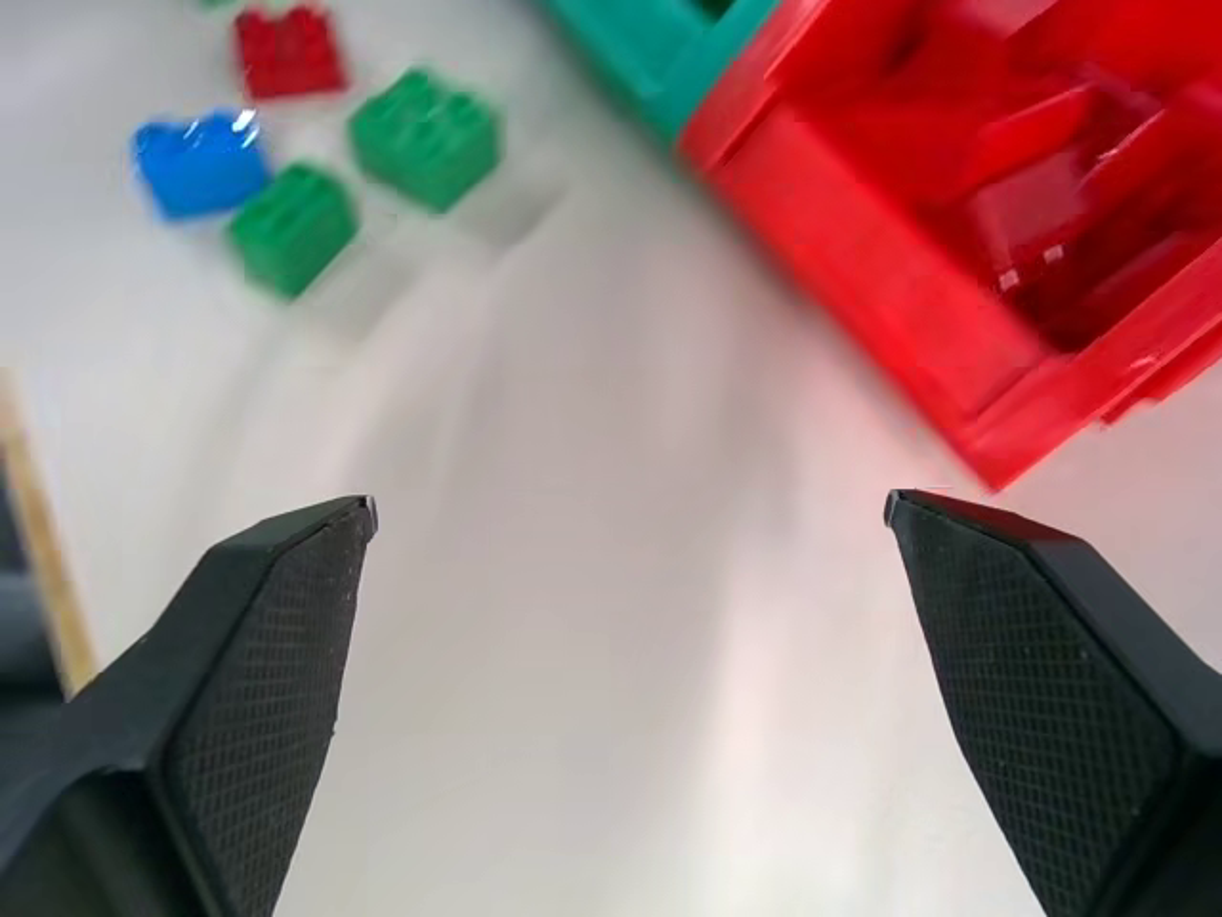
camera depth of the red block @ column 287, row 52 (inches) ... 9.7
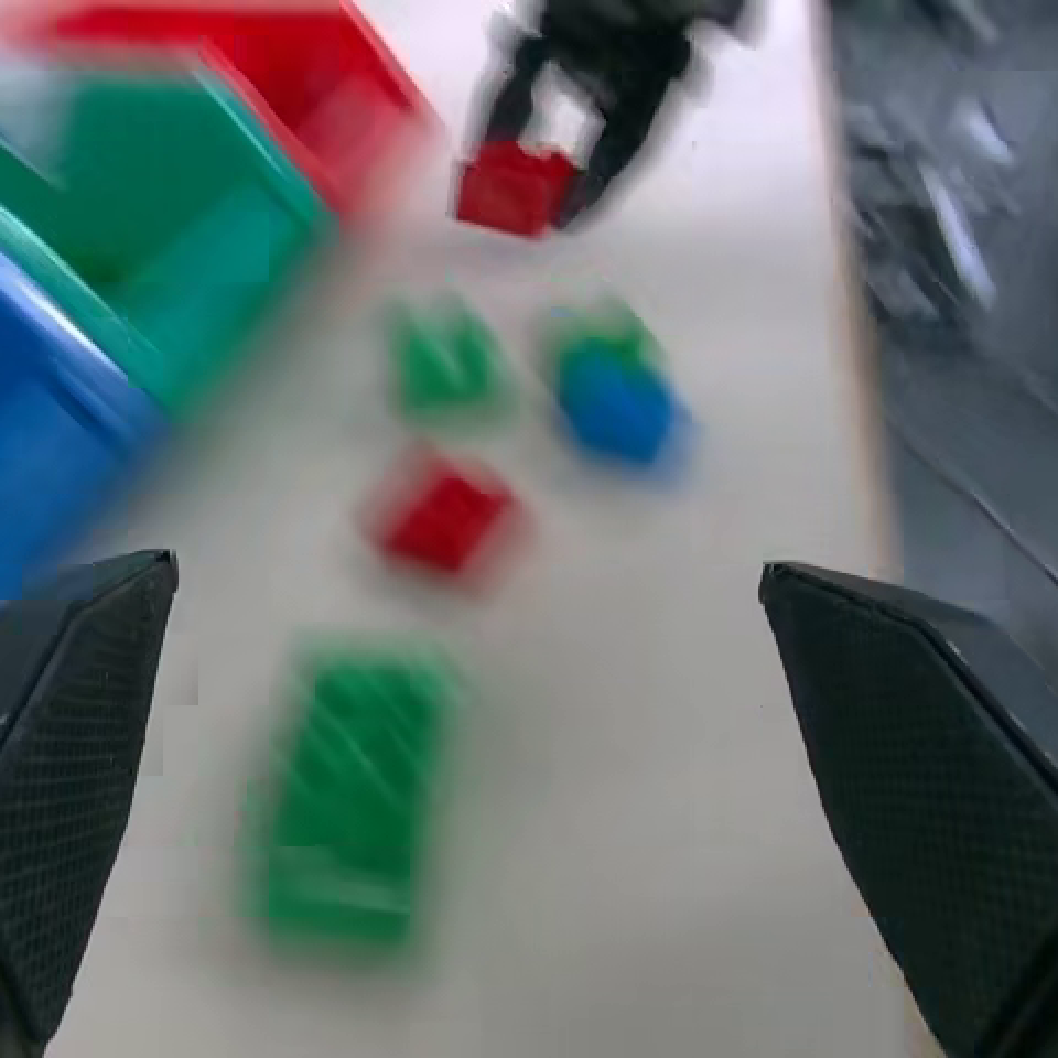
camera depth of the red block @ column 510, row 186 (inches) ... 12.7
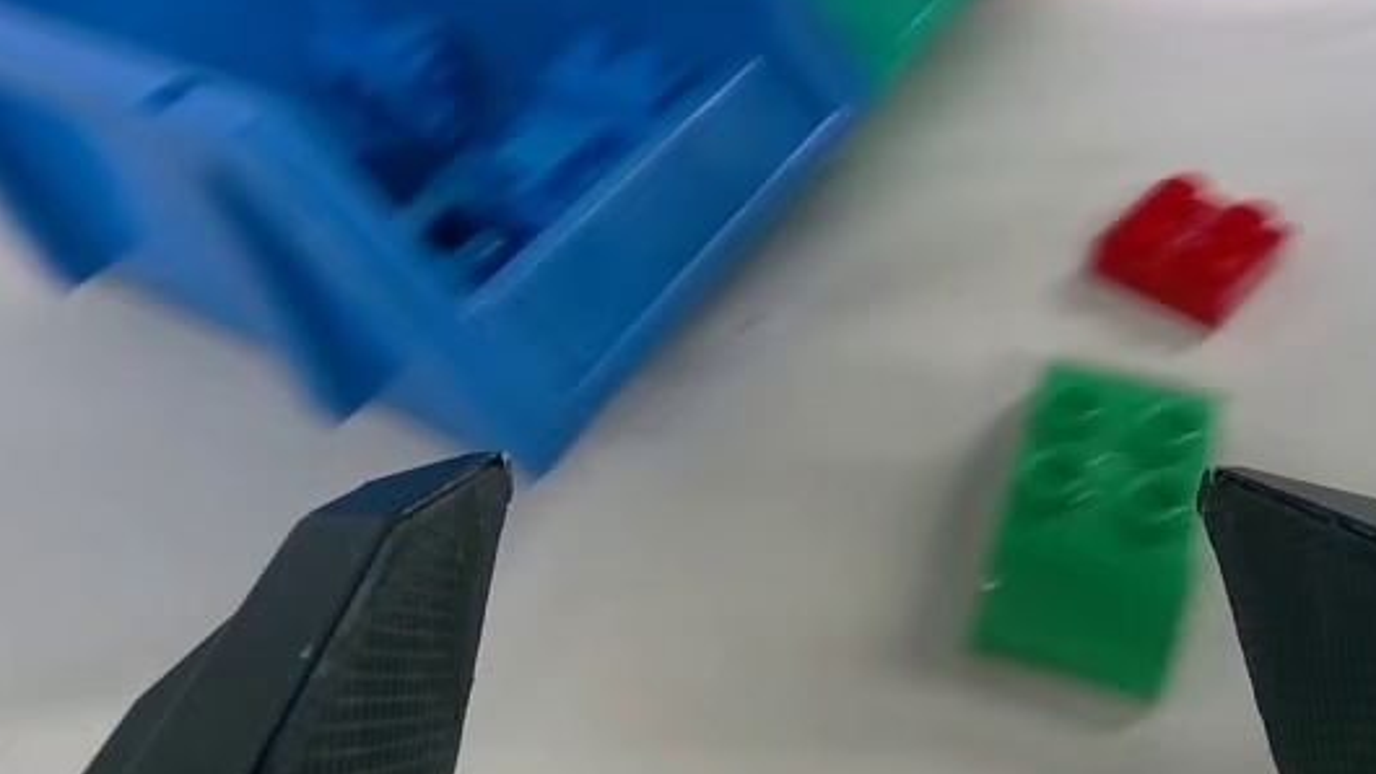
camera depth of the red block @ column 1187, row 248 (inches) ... 8.5
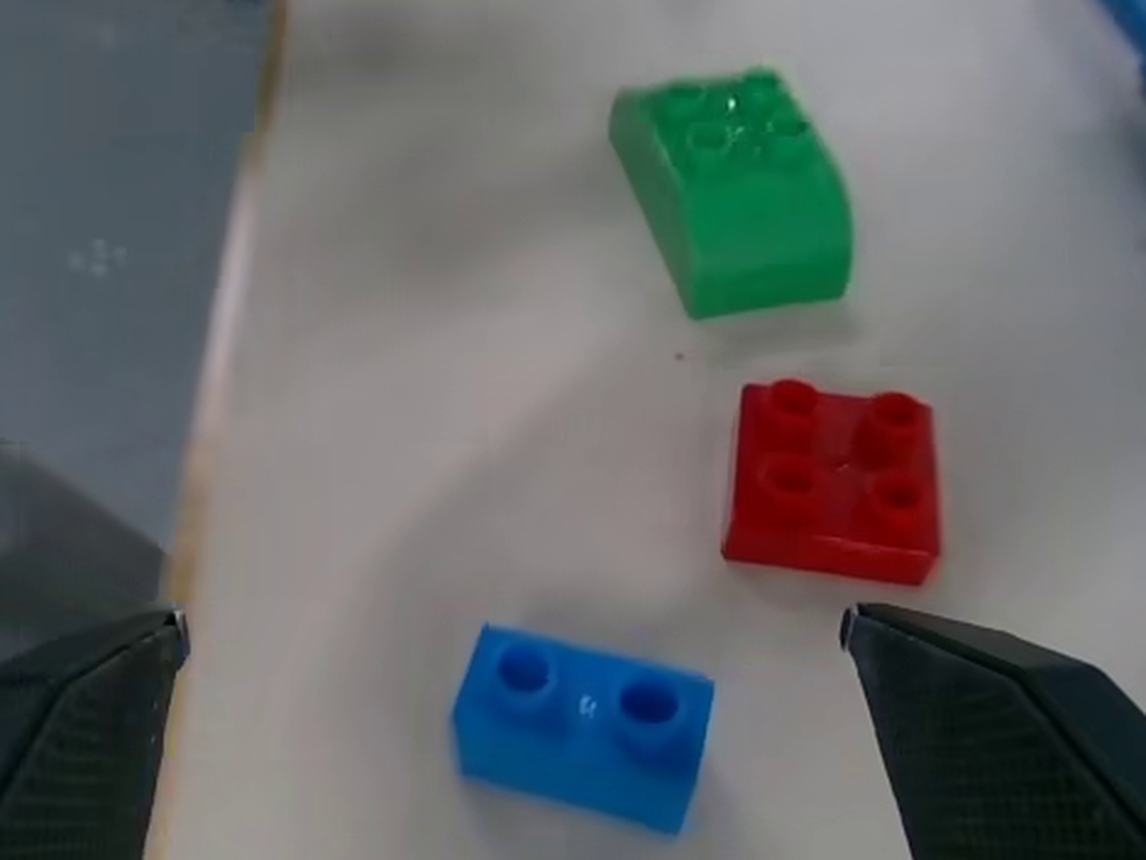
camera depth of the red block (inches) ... 6.7
